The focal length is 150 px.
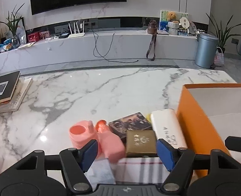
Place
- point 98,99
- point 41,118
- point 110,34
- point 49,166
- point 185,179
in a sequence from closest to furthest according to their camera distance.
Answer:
point 185,179 < point 49,166 < point 41,118 < point 98,99 < point 110,34

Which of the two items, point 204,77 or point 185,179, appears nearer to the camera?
point 185,179

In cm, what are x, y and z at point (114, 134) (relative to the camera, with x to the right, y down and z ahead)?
(-1.4, 7.6, 31.4)

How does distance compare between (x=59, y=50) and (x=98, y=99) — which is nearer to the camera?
(x=98, y=99)

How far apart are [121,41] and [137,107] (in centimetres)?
143.1

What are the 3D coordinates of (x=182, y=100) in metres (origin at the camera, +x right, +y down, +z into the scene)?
(0.140, 0.004, 0.330)

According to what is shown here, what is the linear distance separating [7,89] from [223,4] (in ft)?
8.52

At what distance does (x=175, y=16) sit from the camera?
1.69m

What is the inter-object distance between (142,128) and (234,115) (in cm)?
31.5

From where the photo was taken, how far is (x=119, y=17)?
5.852ft

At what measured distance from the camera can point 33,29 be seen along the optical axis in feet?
5.73

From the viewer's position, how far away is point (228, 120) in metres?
0.38

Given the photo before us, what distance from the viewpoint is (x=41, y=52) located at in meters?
1.70

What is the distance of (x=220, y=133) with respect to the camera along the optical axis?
0.34m

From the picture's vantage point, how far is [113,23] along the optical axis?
5.965 ft

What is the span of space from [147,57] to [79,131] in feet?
5.53

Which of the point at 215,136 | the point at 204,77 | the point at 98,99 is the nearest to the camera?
the point at 215,136

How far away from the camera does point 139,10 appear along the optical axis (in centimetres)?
170.7

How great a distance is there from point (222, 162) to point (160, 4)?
6.731 feet

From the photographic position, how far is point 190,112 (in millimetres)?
296

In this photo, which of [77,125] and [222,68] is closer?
[77,125]

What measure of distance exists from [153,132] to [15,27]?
222.9 centimetres

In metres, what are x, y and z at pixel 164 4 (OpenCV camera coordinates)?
(0.546, -1.205, 1.650)
